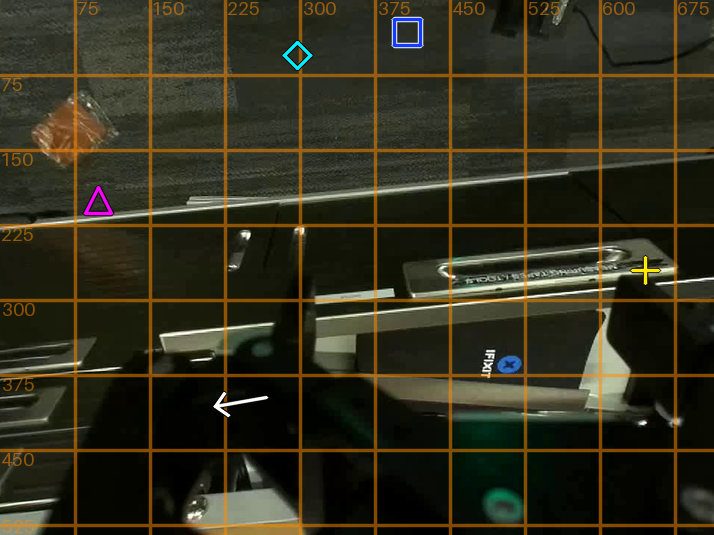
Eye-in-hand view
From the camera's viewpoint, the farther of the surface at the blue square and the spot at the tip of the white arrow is the surface at the blue square.
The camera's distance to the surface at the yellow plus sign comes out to 0.44 m.
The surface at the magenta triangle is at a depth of 1.41 m.
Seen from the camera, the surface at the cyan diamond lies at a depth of 1.25 m.
